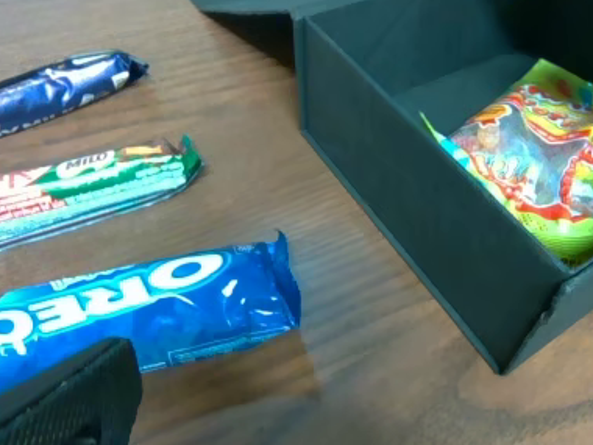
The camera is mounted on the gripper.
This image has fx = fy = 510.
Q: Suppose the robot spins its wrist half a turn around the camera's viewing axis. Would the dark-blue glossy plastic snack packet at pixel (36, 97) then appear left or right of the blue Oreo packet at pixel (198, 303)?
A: right
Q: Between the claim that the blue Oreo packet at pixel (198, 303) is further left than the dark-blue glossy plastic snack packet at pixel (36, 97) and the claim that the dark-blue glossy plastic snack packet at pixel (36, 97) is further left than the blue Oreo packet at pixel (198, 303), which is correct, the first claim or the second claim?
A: the second claim
